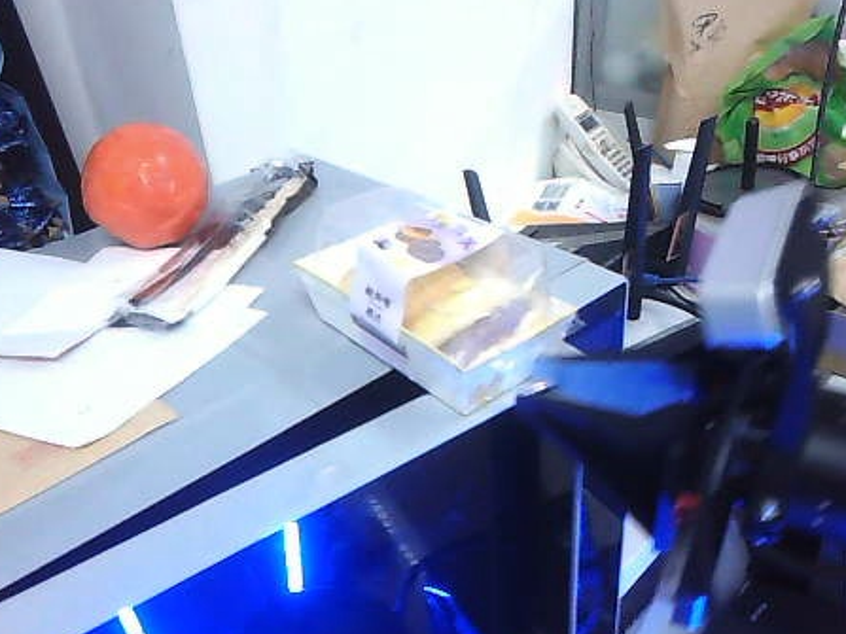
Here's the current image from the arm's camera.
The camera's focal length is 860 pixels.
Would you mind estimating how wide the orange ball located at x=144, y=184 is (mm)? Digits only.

75

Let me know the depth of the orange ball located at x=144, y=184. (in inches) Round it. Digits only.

21

